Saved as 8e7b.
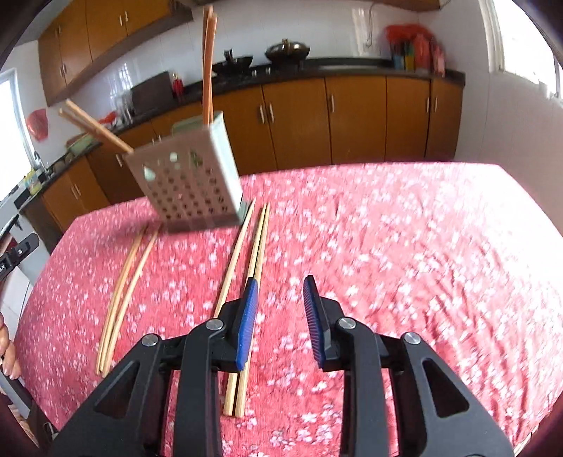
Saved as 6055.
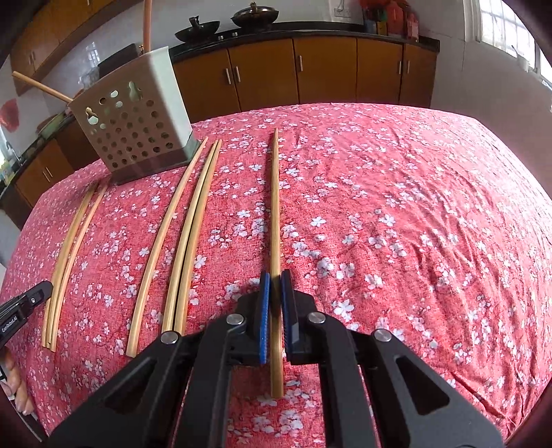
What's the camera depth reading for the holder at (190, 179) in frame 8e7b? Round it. ~0.25 metres.
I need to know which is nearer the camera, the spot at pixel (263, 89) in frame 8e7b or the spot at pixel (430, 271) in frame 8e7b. The spot at pixel (430, 271) in frame 8e7b.
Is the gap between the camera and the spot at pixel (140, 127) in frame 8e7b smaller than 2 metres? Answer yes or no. Yes.
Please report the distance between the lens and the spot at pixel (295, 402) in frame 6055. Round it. ~0.09 metres.
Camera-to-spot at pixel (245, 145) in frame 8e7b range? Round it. ~1.36 metres.
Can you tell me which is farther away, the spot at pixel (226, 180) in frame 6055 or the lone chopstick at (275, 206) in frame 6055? The spot at pixel (226, 180) in frame 6055.
